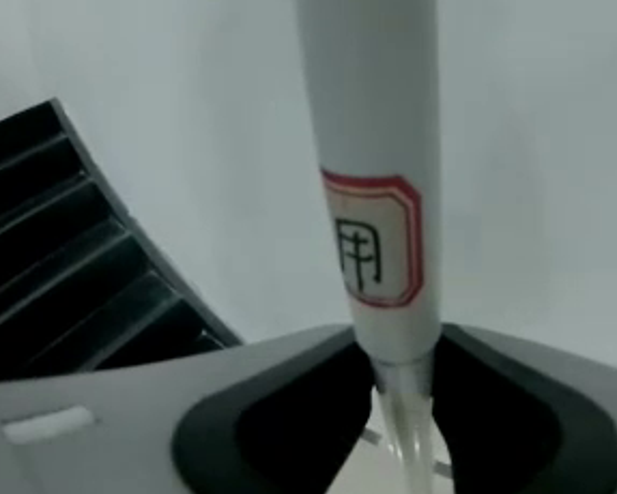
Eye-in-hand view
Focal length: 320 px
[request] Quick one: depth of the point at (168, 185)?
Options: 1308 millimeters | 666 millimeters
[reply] 666 millimeters
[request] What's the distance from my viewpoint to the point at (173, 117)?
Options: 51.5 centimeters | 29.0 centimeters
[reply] 51.5 centimeters
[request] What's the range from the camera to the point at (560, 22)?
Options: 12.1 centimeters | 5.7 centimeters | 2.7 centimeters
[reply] 12.1 centimeters
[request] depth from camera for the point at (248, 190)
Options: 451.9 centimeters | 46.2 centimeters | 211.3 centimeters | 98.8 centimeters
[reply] 46.2 centimeters
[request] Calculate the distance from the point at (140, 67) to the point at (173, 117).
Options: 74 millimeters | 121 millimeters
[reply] 121 millimeters
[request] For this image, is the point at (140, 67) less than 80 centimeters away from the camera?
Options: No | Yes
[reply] Yes
